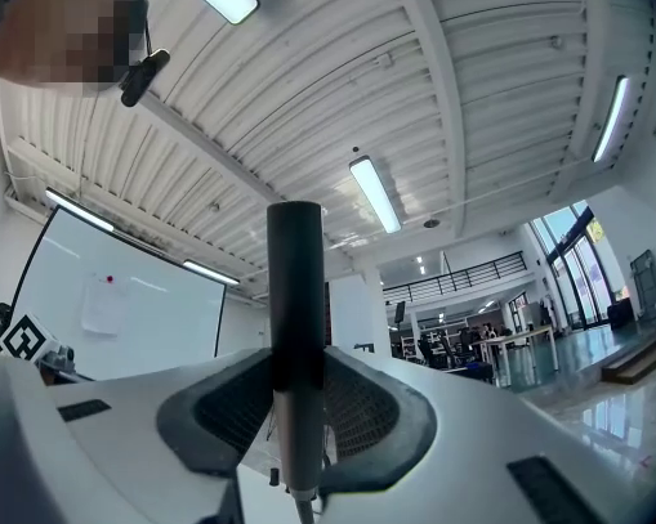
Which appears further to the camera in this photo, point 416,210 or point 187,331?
point 416,210

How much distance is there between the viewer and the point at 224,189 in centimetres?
197.8

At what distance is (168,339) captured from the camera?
0.877 m

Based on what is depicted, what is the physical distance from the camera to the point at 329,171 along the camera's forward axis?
1929 mm

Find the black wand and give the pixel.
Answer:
[295, 298]

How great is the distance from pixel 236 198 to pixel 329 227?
53.61 inches

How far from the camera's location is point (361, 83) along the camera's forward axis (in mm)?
1134

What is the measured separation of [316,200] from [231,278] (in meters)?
2.398

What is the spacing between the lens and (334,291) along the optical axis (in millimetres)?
4029

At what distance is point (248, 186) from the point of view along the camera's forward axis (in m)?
1.735

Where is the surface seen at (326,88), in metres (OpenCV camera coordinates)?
(0.030, -1.305, 1.157)

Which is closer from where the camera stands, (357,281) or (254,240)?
(254,240)

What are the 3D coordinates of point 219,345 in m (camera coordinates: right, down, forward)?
(-2.594, 2.104, 4.125)

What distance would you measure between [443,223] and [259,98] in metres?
3.018

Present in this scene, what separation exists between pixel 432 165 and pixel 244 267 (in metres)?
3.548

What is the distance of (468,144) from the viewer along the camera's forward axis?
162.4 cm

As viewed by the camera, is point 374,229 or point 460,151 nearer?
point 460,151

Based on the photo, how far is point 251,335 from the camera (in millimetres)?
4997
